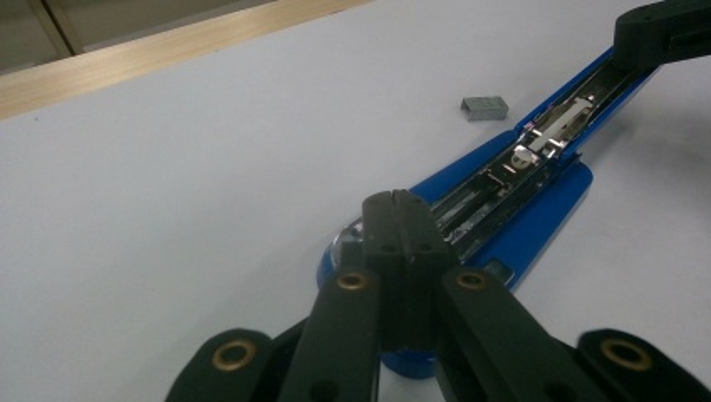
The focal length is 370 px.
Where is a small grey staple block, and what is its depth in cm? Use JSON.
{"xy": [487, 108], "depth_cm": 20.8}
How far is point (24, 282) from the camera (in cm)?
13.1
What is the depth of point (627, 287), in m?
0.142
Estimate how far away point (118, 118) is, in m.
0.196
